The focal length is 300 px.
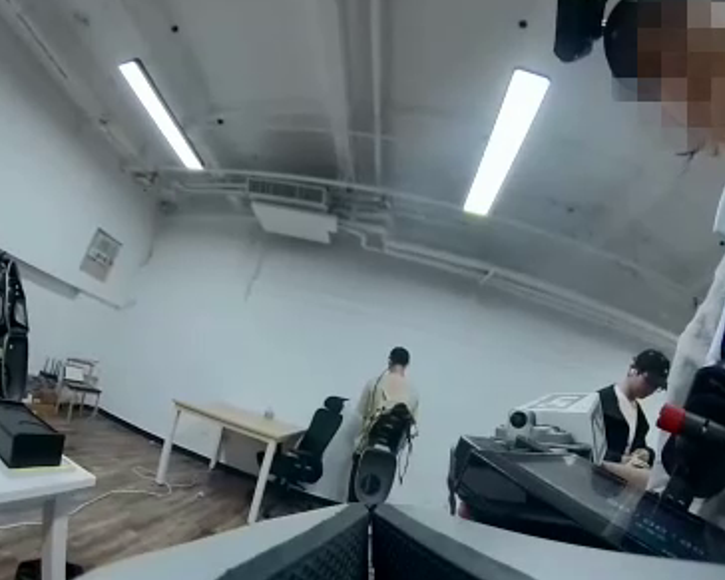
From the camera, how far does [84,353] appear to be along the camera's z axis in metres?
2.963

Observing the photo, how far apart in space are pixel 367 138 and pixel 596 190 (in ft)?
7.512

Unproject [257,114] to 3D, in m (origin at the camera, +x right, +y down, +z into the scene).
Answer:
(-1.001, -1.755, 2.815)

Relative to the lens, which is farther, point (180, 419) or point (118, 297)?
point (118, 297)

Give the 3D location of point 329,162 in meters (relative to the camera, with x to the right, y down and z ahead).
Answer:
(-0.346, -1.377, 3.241)

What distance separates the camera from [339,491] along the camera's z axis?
2.628 metres

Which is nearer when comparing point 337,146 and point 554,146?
point 554,146

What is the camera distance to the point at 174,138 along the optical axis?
2383 mm

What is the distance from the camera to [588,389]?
2.933 metres

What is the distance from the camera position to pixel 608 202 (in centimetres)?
265.8

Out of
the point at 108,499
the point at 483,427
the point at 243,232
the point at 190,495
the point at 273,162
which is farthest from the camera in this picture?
the point at 243,232

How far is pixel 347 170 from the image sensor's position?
10.045 feet

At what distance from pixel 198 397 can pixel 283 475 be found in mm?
1473

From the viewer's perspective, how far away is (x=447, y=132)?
2710mm

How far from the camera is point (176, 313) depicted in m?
3.502

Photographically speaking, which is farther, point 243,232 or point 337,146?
point 243,232

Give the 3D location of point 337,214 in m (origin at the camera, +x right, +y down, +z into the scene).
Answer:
(-0.262, -0.811, 3.260)

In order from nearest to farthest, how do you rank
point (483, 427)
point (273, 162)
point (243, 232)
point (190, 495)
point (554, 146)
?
point (190, 495), point (554, 146), point (483, 427), point (273, 162), point (243, 232)

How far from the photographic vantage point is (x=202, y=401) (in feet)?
10.004

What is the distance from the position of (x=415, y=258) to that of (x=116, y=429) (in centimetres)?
399.0

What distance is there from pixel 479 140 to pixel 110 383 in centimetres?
504.9

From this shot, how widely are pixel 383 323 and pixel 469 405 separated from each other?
4.264 ft

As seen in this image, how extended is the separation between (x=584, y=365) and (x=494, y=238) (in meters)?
1.875
